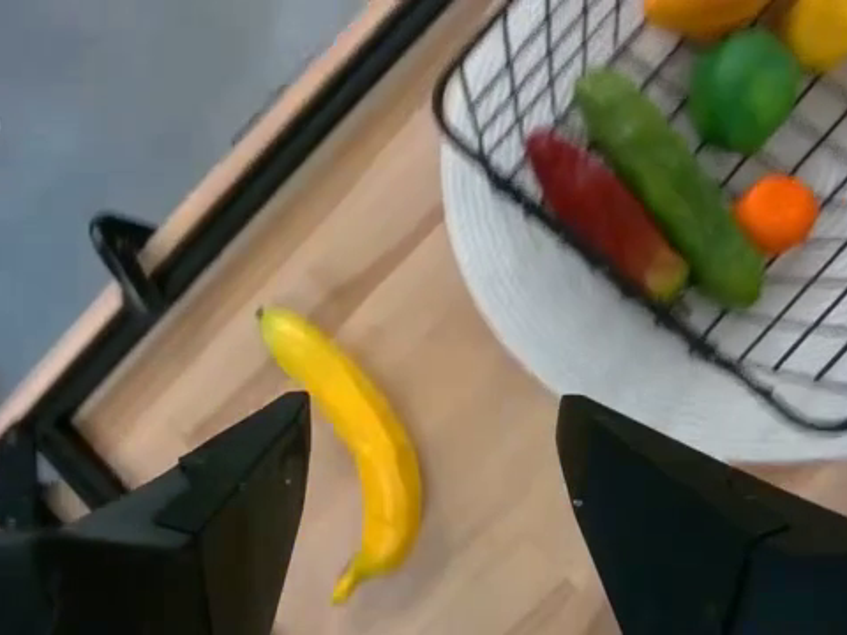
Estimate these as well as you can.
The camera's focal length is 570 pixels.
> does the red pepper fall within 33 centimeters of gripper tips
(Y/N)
Y
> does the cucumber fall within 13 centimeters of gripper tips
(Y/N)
N
